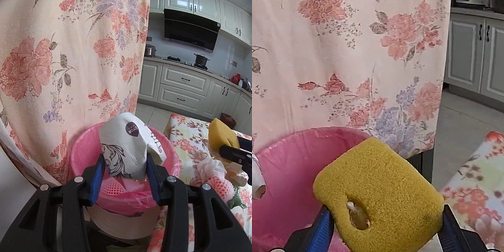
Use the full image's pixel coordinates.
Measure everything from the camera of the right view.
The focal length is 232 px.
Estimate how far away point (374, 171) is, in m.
0.120
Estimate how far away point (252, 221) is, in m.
0.296
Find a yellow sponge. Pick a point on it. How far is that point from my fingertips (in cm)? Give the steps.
Where the fingertips would meet: at (386, 218), depth ≈ 12.9 cm
Yellow sponge: at (379, 203), depth ≈ 11.3 cm
Forward = object depth − fingertip depth = 11.3 − 12.9 = -1.6 cm
Right of the fingertips ≈ -0.4 cm
Down from the fingertips ≈ -1.2 cm
Straight-line distance = √(forward² + right² + down²) = √((-1.6)² + (-0.4)² + (-1.2)²) = 2.0 cm
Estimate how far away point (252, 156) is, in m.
0.176
